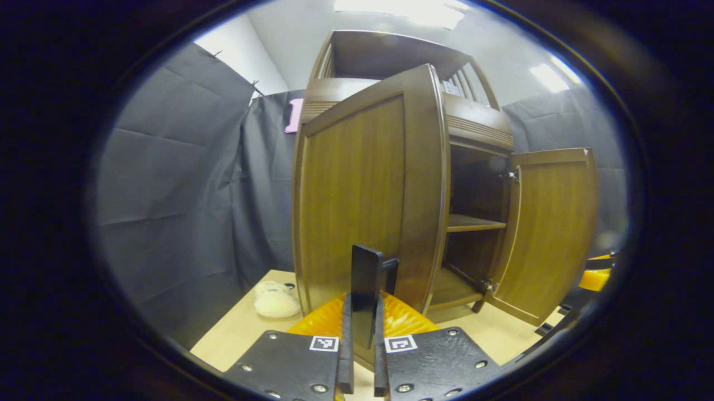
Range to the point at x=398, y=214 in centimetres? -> 12.0
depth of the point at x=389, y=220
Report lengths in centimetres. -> 12.6
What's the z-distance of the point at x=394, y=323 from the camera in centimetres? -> 7.0
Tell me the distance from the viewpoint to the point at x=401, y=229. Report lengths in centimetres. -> 11.8
